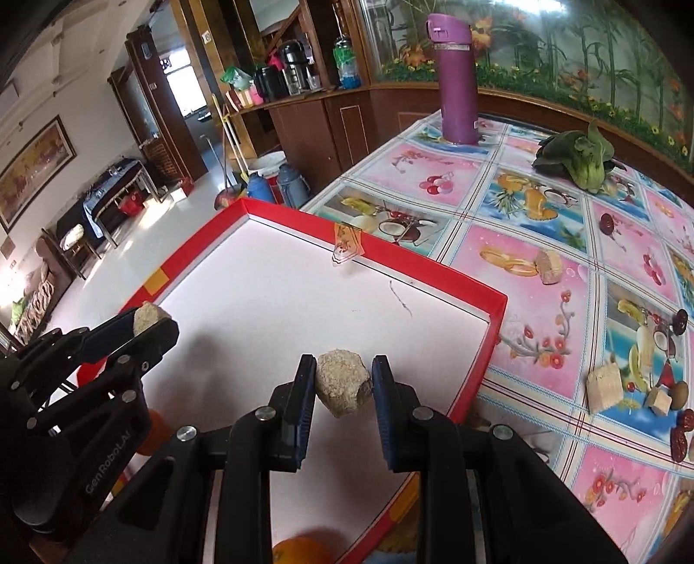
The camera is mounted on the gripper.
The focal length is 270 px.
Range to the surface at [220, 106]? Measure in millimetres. 1423 millimetres
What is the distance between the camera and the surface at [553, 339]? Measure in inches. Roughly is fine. 5 inches
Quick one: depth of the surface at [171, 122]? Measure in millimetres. 2269 millimetres
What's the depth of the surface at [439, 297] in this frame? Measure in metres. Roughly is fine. 0.17 metres
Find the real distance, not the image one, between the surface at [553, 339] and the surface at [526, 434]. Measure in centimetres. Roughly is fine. 7 centimetres
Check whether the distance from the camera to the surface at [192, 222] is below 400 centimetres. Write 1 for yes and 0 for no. 1
